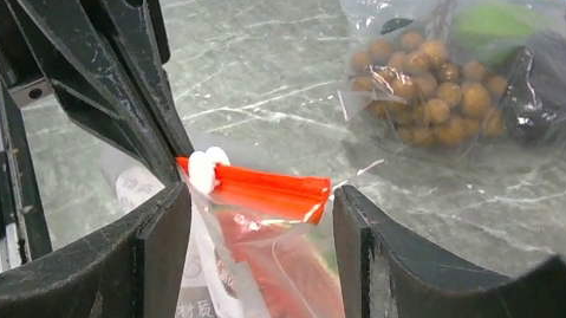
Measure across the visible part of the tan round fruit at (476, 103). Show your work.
Actual size ~ 3.0 cm
Endpoints: (476, 83), (476, 117)
Size in the image = 117 - 83 = 34 px
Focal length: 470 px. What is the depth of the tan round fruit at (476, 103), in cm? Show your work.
Distance = focal length * actual size / size in the image = 470 * 3.0 / 34 = 41.5 cm
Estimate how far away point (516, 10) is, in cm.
46.5
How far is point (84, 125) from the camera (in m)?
0.216
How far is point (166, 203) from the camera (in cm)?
11.9
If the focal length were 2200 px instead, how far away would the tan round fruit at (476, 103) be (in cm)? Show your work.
Distance = focal length * actual size / size in the image = 2200 * 3.0 / 34 = 194.1 cm
